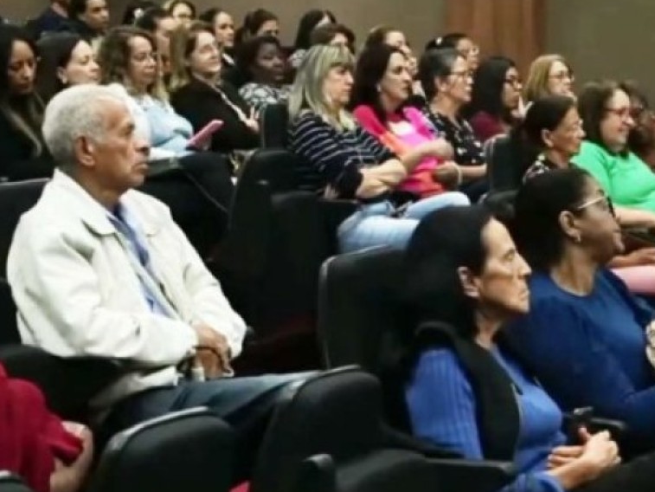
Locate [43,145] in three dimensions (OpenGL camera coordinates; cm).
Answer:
(-87, 31, -773)

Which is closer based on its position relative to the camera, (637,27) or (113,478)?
(113,478)

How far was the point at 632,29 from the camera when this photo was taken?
49.1 feet

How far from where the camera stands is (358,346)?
15.9 feet

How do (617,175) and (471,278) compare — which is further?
(617,175)

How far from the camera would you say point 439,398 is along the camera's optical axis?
4313mm

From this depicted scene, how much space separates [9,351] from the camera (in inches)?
172

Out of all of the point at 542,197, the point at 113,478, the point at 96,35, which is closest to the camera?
the point at 113,478

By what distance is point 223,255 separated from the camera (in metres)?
7.77

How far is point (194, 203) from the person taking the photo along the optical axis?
27.1 ft

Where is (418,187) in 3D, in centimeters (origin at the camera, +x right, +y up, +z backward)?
(32, 21, -896)

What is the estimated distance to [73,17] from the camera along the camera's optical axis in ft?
47.2

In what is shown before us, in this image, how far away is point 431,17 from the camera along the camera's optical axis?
16.3m

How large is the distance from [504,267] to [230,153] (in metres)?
5.33

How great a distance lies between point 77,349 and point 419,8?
12100mm

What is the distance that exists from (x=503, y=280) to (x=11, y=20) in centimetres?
1251

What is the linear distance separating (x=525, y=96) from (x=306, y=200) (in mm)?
3358

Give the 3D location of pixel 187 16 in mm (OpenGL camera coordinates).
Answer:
(-745, 1217, -13485)

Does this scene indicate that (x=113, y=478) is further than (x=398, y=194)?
No

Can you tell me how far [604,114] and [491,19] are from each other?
6.88 meters

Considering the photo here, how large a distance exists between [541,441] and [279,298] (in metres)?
3.25

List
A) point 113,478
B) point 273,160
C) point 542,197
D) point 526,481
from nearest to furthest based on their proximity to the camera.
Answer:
point 113,478 < point 526,481 < point 542,197 < point 273,160

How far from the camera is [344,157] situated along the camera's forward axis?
8513 millimetres
